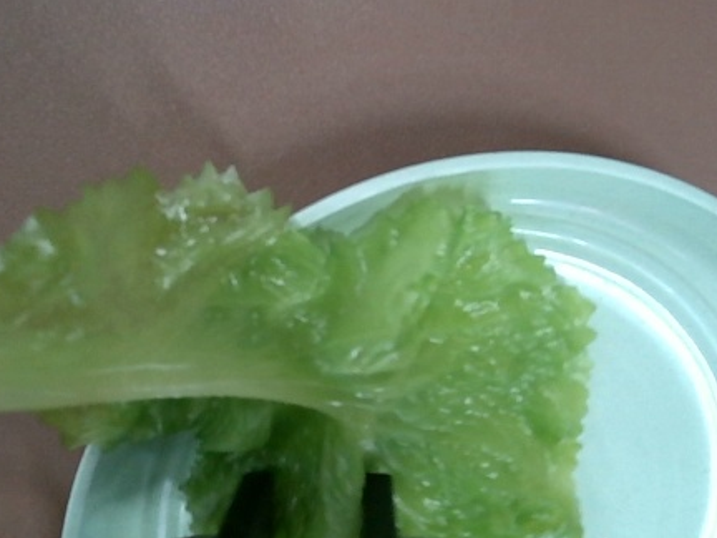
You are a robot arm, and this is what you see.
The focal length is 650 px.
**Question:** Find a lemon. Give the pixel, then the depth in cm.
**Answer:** can't see any lemon

